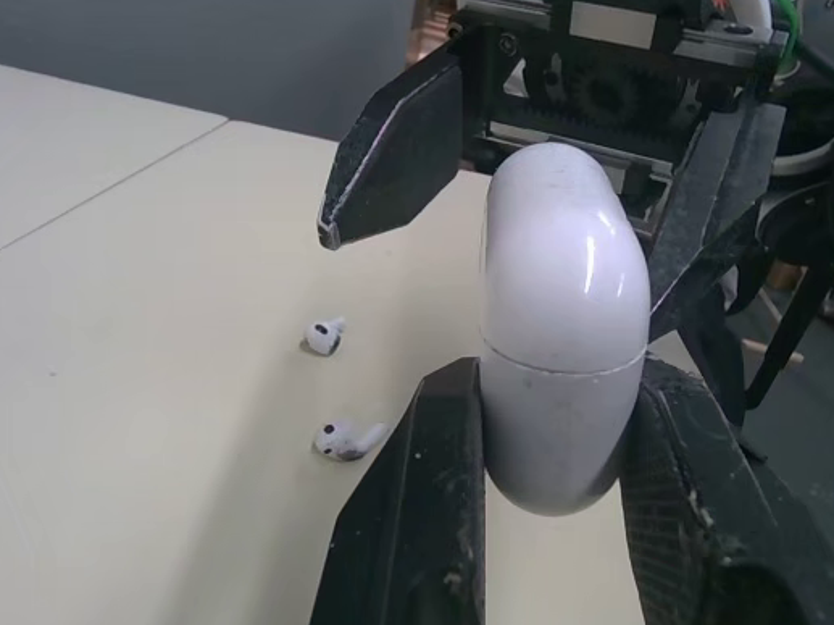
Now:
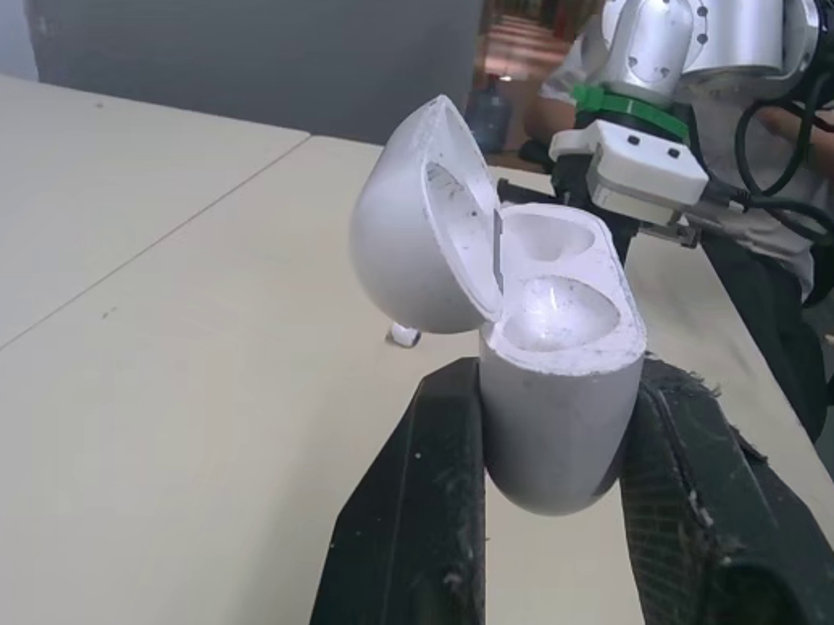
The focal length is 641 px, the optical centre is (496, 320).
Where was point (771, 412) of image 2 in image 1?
hidden
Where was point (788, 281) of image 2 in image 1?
[713, 291]
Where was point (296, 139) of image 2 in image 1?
[210, 124]
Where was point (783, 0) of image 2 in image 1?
moved
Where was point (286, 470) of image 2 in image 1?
[180, 498]
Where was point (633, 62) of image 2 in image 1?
moved
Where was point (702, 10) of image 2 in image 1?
moved
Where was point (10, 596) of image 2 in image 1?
out of view
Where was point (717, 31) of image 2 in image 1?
moved
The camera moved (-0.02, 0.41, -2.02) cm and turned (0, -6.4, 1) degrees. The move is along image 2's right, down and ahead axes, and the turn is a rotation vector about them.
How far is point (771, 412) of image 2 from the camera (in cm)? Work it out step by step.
In image 1: hidden, so can't triangulate
Estimated depth ≈ 34.5 cm
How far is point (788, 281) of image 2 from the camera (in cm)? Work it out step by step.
In image 1: (713, 291)
Lens distortion: small
With the camera's turn undone = (713, 291) rotated by (0, 6.4, -1) degrees = (796, 285)
Parallax in x = 796 - 788 = 8 px, too small to triangulate
Estimated depth ≈ 91.0 cm
